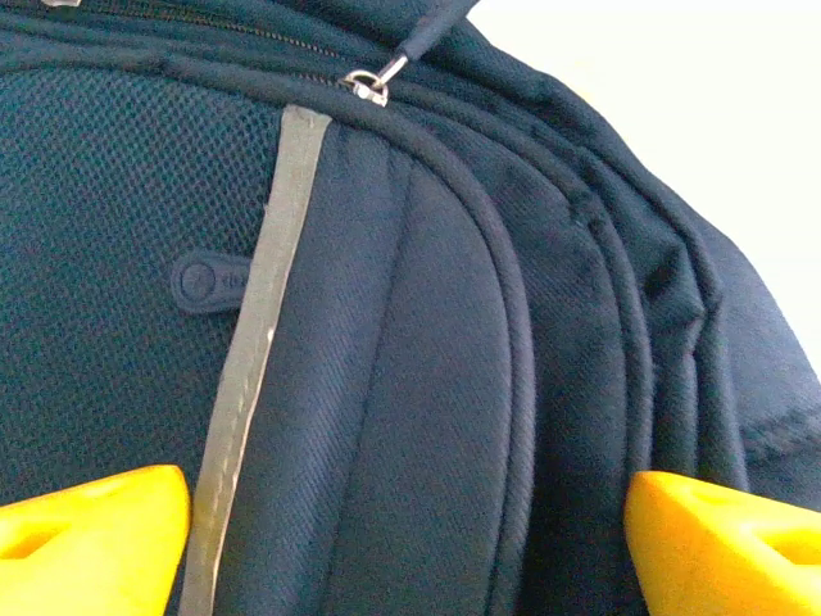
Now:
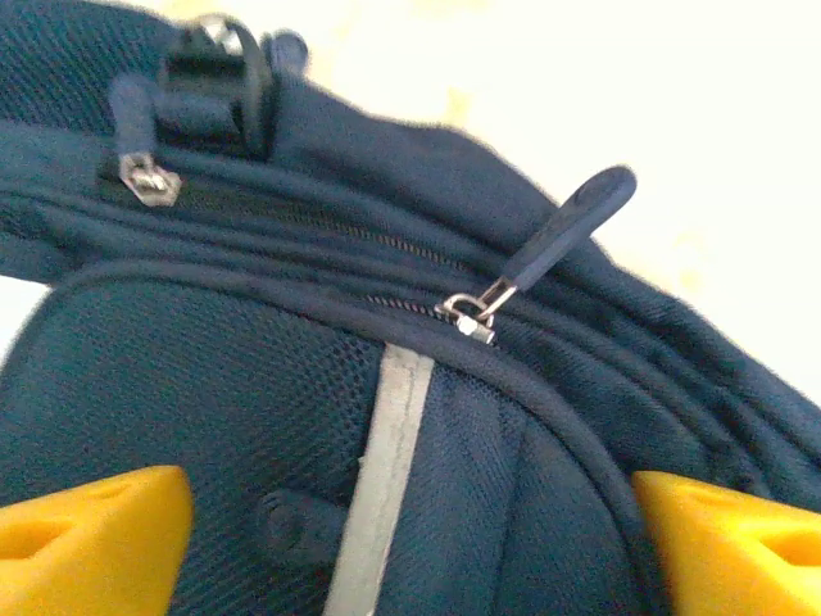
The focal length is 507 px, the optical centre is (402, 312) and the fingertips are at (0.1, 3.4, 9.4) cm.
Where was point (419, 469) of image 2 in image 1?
[316, 208]
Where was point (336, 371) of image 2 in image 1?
[243, 136]
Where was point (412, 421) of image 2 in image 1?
[309, 168]
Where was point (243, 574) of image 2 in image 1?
[163, 325]
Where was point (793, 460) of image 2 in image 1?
[637, 203]
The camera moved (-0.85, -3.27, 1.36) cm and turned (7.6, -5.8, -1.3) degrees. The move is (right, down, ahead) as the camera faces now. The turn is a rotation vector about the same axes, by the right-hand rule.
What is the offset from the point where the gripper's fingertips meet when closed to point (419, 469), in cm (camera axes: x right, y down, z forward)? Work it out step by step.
Match in image 1: (316, 208)
Lens distortion: small
Corrected for the turn = (316, 208) rotated by (-7.6, 5.8, 1.3) degrees = (371, 276)
Parallax in y = 276 − 469 = -193 px
Pixels from centre = 276 − 312 = -36 px
Depth = (focal length × move down − pixels from centre × move ahead) / parallax = (507 × (-3.27) − (-36) × 1.36) / (-193) = (-1657.89 − (-48.96)) / (-193) = -1608.93 / (-193) = 8.3 cm
Right of the camera = (x − centre x) × depth / focal length = (419 − 402) × 8.3 / 507 = 0.3 cm
Down from the camera = (y − centre y) × depth / focal length = (469 − 312) × 8.3 / 507 = 2.6 cm
From the fingertips = (right, down, depth) − fingertips = (0.3, 2.6, 8.3) − (0.1, 3.4, 9.4) = (0.2, -0.8, -1.1) cm
If I closed now, would that point be between the fingertips? maybe
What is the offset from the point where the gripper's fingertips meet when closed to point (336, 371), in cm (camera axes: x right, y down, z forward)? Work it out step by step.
Match in image 1: (243, 136)
Lens distortion: small
Corrected for the turn = (243, 136) rotated by (-7.6, 5.8, 1.3) degrees = (305, 209)
Parallax in y = 209 − 371 = -162 px
Pixels from centre = 209 − 312 = -103 px
Depth = (focal length × move down − pixels from centre × move ahead) / parallax = (507 × (-3.27) − (-103) × 1.36) / (-162) = (-1657.89 − (-140.08)) / (-162) = -1517.81 / (-162) = 9.4 cm
Right of the camera = (x − centre x) × depth / focal length = (336 − 402) × 9.4 / 507 = -1.2 cm
Down from the camera = (y − centre y) × depth / focal length = (371 − 312) × 9.4 / 507 = 1.1 cm
From the fingertips = (right, down, depth) − fingertips = (-1.2, 1.1, 9.4) − (0.1, 3.4, 9.4) = (-1.3, -2.3, 0.0) cm
If I closed now, would that point be between the fingertips? no
